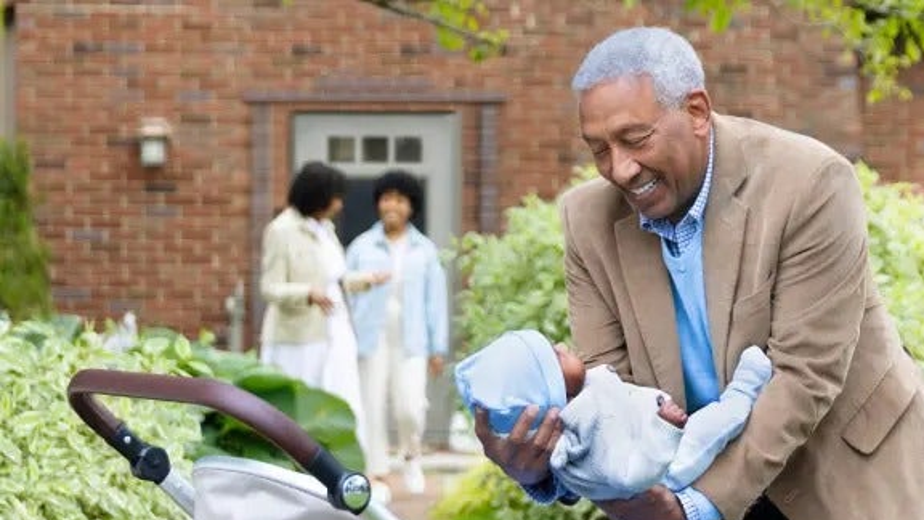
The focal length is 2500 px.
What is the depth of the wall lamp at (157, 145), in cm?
1555.5
